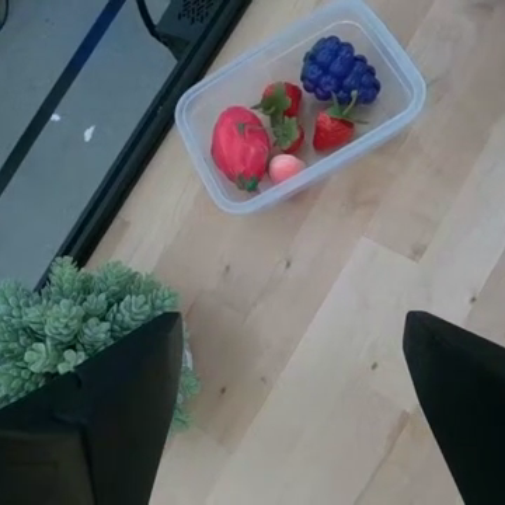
Query: A list of the two items meant to run from right to left was accidentally written left to right. Which item heads that mistaken list, the green plant or the red fruit at pixel column 241, row 145?
A) the green plant B) the red fruit
Result: A
Query: In 'the strawberry at pixel column 282, row 96 is ___ the camera than the green plant', which phrase, closer to or farther from, would make the sentence wrong?
A) farther from B) closer to
Result: B
Query: Which way would a fan aimed from the green plant at the red fruit at pixel column 241, row 145 push the air, left or right as seen by the camera?
A) left B) right
Result: B
